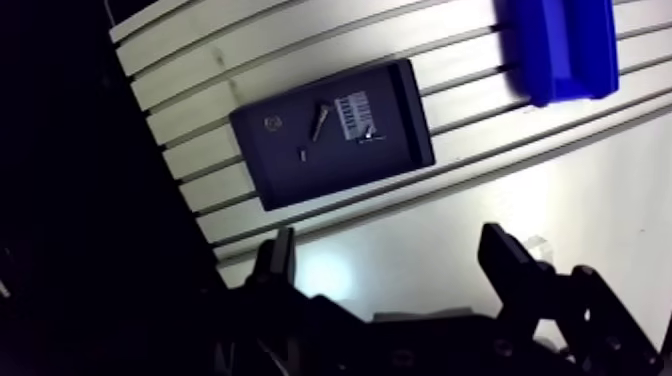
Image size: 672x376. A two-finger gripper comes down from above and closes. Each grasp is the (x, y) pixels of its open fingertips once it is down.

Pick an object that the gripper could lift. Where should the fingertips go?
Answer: [[375, 163], [377, 187]]

